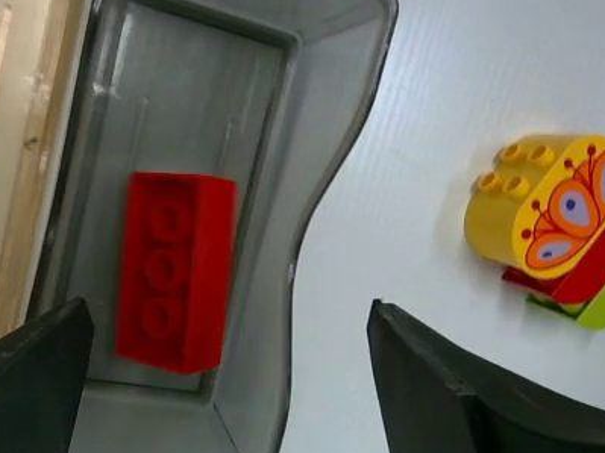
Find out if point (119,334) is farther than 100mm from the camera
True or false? True
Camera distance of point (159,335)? 195mm
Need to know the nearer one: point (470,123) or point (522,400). Point (522,400)
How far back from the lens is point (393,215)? 253mm
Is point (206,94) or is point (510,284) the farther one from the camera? Point (510,284)
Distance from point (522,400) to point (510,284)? 203mm
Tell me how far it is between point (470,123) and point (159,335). 156mm
